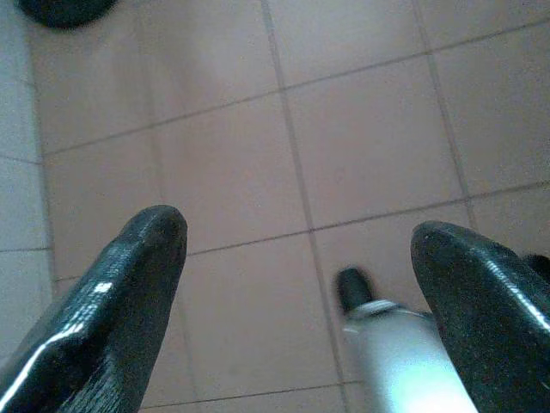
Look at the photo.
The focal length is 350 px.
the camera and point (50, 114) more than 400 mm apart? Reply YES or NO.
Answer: YES
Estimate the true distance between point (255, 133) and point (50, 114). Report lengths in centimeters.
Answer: ~52.5 cm
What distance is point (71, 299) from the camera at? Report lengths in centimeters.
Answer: ~6.0 cm
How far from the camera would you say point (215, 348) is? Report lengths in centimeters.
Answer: ~70.6 cm
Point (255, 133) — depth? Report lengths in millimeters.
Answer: ~735 mm
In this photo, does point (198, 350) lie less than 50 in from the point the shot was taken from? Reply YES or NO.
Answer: YES
